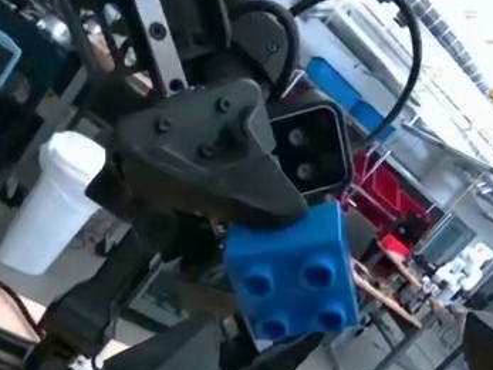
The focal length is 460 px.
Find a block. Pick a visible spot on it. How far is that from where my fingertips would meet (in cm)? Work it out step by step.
Where the fingertips would meet: at (342, 327), depth ≈ 10.9 cm
Block: at (289, 281), depth ≈ 12.5 cm
Ahead = object depth − fingertip depth = 12.5 − 10.9 = 1.6 cm
Right of the fingertips ≈ -1.3 cm
Down from the fingertips ≈ -1.0 cm
Total distance = √(ahead² + right² + down²) = √(1.6² + (-1.3)² + (-1.0)²) = 2.3 cm
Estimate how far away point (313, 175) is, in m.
0.241
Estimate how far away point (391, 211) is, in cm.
486.1
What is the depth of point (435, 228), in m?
4.875
